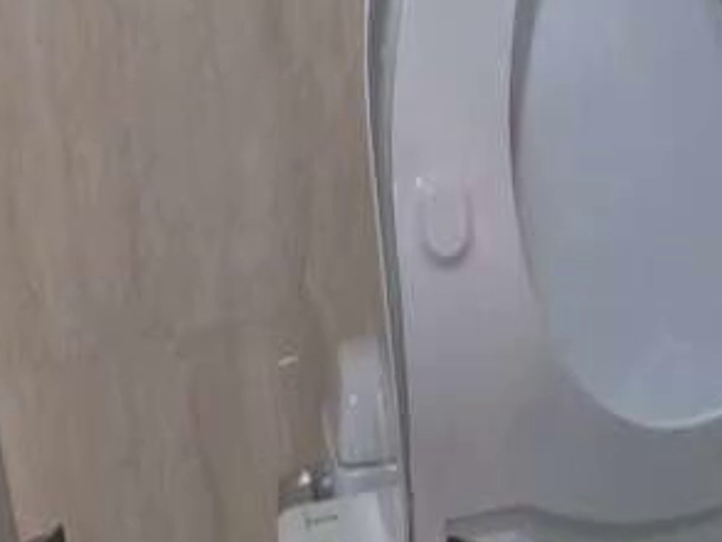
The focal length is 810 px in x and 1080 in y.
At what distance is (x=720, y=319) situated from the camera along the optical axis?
25.42 inches

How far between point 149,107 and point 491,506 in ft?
1.561

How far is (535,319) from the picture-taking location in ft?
1.815

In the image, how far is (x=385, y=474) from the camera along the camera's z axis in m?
0.677

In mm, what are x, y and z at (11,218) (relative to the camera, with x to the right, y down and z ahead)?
(-377, -44, 826)

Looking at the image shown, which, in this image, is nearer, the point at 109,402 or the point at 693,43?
the point at 693,43

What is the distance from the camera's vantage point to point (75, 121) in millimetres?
821

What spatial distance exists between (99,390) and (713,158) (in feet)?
2.016

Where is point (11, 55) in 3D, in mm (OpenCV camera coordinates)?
(-364, -170, 800)

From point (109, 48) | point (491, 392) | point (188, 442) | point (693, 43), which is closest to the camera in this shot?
point (491, 392)

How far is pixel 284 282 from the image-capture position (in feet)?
2.906

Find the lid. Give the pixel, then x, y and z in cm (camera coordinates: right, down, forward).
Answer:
[661, 124], at (21.0, -7.7, 61.8)

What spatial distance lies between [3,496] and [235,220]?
357 mm

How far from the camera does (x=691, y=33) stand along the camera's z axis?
0.615 meters

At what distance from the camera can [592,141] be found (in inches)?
24.04

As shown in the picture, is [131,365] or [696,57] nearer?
[696,57]

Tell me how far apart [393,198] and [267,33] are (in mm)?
352

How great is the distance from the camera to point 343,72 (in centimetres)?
85.9
